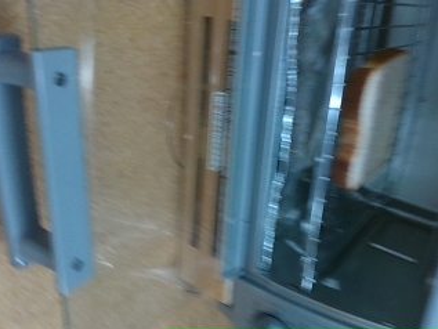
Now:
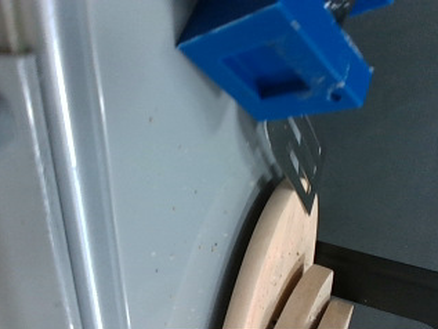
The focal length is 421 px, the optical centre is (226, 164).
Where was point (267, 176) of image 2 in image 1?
out of view
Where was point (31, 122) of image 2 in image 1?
out of view
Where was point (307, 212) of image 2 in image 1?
out of view
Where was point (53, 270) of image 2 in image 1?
out of view
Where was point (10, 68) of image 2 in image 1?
out of view
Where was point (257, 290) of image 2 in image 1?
out of view
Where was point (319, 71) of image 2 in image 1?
out of view
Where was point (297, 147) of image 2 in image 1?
out of view
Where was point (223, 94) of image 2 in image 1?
out of view
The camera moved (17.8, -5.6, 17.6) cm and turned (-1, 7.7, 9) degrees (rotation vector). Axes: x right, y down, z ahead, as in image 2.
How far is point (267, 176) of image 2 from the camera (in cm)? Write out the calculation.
Match in image 1: out of view, so can't triangulate
Depth ≈ 21.8 cm
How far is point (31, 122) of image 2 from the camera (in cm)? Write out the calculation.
Match in image 1: out of view, so can't triangulate
Depth ≈ 9.5 cm
